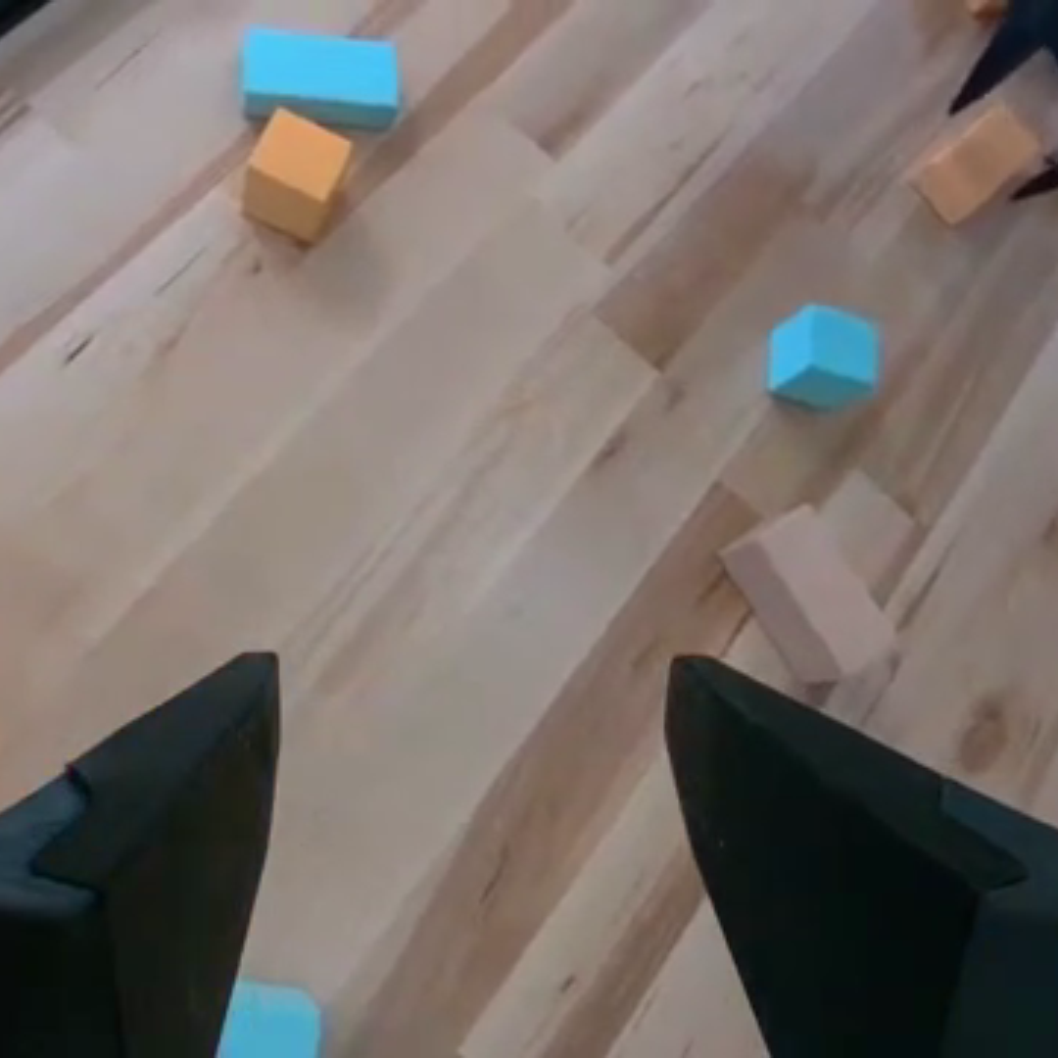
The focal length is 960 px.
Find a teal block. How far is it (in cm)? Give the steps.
Pixel: (327, 77)
Edge pixels: (243, 70), (400, 88)
Size in pixels = sqrt((400 - 243)^2 + (88 - 70)^2) = 158 px
Real size: about 6.2 cm
Distance = focal length * real size / size in pixels = 960 * 6.2 / 158 = 37.7 cm
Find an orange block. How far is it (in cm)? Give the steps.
Pixel: (301, 157)
Edge pixels: (270, 227), (317, 128)
Size in pixels = sqrt((317 - 270)^2 + (227 - 128)^2) = 110 px
Real size: about 3.9 cm
Distance = focal length * real size / size in pixels = 960 * 3.9 / 110 = 34.0 cm
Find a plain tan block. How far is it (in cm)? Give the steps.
Pixel: (824, 621)
Edge pixels: (762, 529), (856, 671)
Size in pixels = sqrt((856 - 762)^2 + (671 - 529)^2) = 170 px
Real size: about 6.2 cm
Distance = focal length * real size / size in pixels = 960 * 6.2 / 170 = 35.0 cm
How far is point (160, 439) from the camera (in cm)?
33.8
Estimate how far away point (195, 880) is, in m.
0.074
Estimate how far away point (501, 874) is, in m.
0.331
